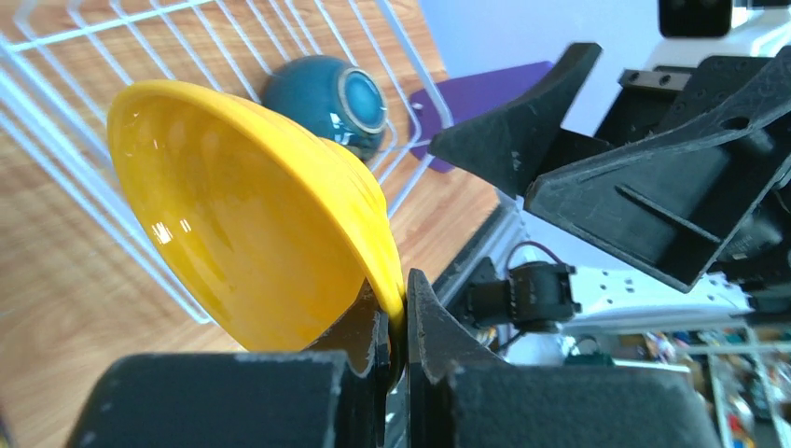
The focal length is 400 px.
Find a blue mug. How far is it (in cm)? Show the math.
Pixel: (322, 92)
Edges: (278, 69), (384, 126)
Span in pixels = sqrt((384 - 278)^2 + (126 - 69)^2) = 120 px
Actual span: about 10.3 cm
Depth = focal length * actual span / span in pixels = 400 * 10.3 / 120 = 34.3 cm
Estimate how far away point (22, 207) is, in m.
0.232
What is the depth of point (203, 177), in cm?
16.1
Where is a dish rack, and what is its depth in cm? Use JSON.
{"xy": [215, 44], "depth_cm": 35.8}
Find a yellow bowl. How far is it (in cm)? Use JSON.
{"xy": [256, 201], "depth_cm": 16.4}
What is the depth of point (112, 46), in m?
0.289
